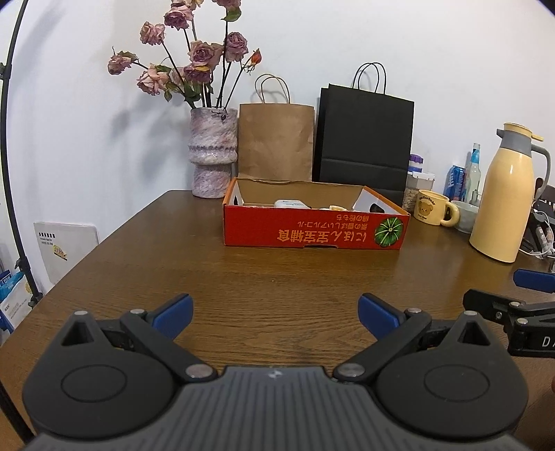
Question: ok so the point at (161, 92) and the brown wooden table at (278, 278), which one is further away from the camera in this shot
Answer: the point at (161, 92)

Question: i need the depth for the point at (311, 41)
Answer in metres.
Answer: approximately 0.609 m

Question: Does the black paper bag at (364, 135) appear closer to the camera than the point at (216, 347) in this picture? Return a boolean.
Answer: false

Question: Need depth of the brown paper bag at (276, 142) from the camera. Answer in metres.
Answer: approximately 0.668 m

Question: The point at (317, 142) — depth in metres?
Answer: approximately 0.682 m

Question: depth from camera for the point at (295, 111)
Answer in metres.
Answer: approximately 0.645 m

